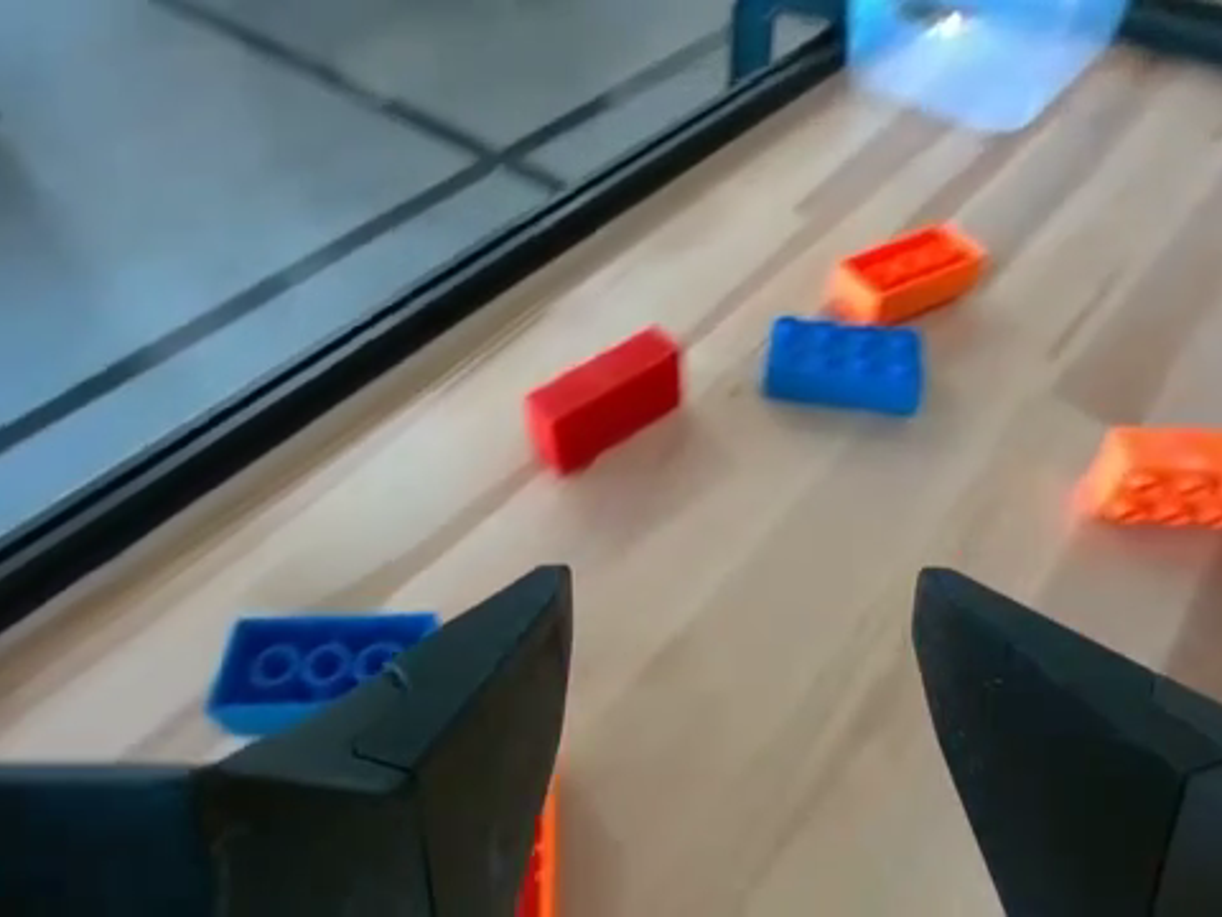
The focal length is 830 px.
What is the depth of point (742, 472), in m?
0.326
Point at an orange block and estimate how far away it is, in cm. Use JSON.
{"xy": [912, 276], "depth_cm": 37.7}
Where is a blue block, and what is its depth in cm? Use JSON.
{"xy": [838, 365], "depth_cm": 34.0}
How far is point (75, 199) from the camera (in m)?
1.977
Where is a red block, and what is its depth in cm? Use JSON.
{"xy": [617, 393], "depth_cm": 32.1}
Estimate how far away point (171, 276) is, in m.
1.772
